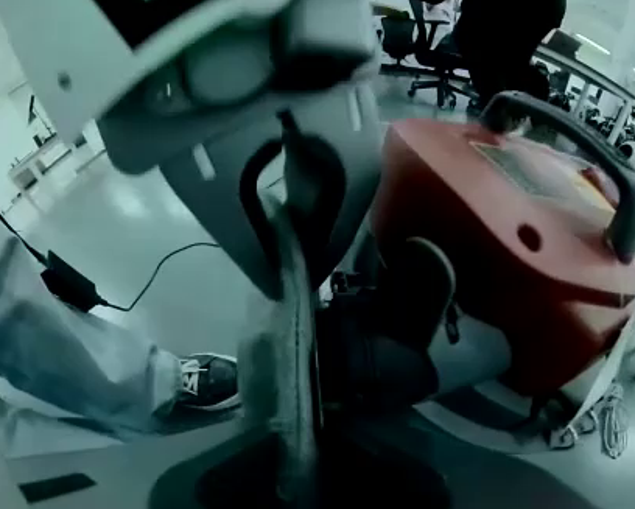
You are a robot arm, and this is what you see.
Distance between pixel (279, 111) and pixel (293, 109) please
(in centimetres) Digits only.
0.6

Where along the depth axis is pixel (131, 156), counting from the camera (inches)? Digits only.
3.3

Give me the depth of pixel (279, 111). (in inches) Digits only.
4.0

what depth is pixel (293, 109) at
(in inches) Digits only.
4.0

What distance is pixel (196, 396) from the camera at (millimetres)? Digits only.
361

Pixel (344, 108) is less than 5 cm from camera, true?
no

